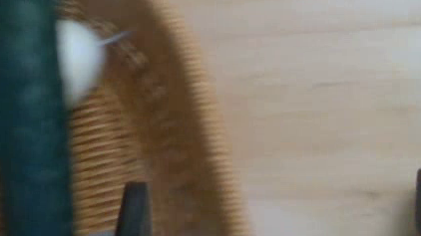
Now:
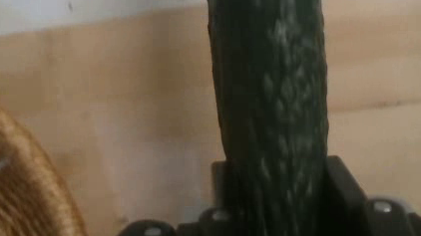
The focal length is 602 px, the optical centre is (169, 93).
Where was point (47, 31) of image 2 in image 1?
out of view
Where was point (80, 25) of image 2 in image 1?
out of view
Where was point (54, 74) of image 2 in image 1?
out of view
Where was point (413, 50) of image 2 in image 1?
out of view
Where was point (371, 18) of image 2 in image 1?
out of view
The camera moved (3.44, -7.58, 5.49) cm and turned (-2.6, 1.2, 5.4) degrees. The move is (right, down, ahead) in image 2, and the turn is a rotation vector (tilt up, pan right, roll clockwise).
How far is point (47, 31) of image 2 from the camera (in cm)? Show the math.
In image 1: out of view, so can't triangulate
Estimated depth: about 31.6 cm
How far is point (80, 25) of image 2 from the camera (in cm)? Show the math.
In image 1: out of view, so can't triangulate
Estimated depth: about 31.5 cm
